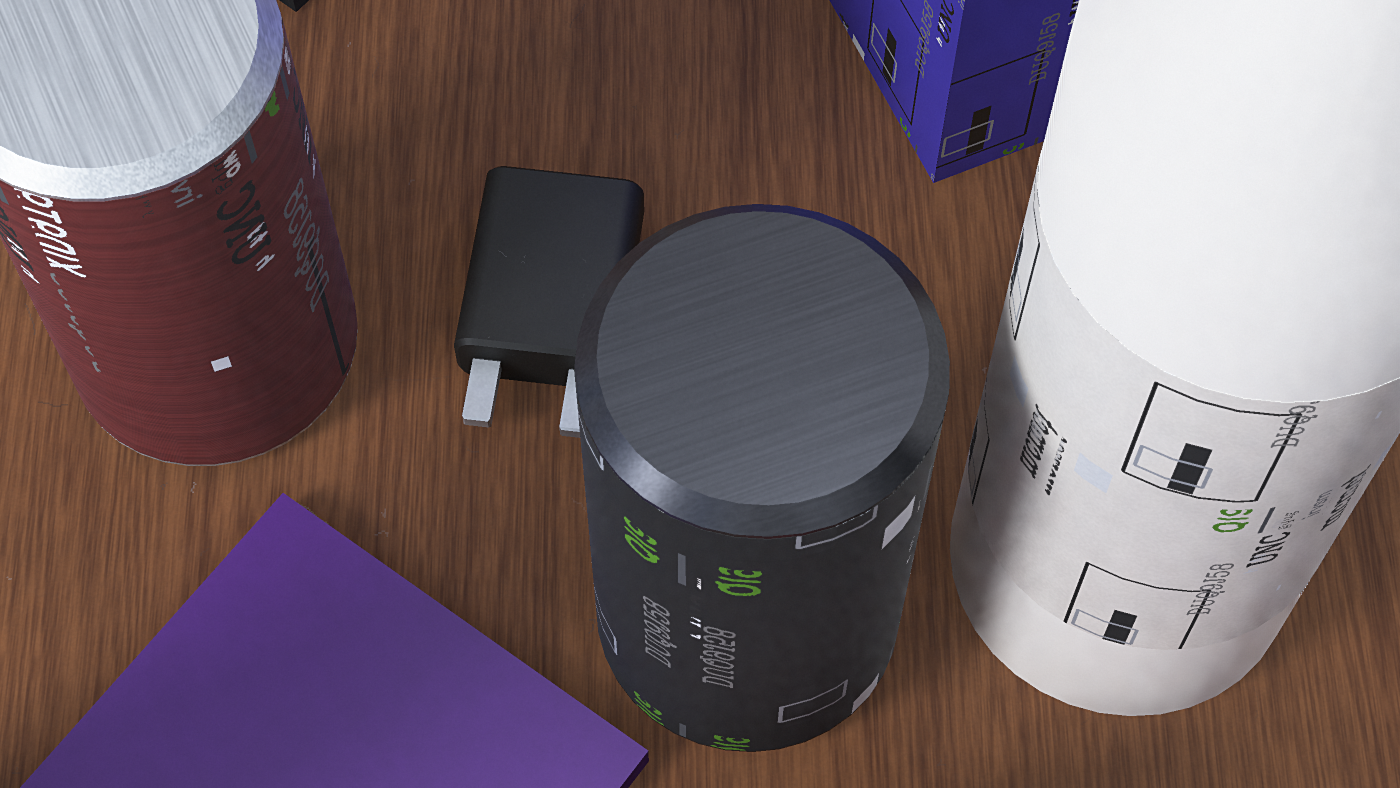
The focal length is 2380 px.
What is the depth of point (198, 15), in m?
0.448
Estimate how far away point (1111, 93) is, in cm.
35.4
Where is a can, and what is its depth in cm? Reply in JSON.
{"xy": [756, 468], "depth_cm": 40.5}
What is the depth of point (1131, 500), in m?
0.424
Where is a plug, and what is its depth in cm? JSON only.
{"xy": [538, 279], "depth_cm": 54.2}
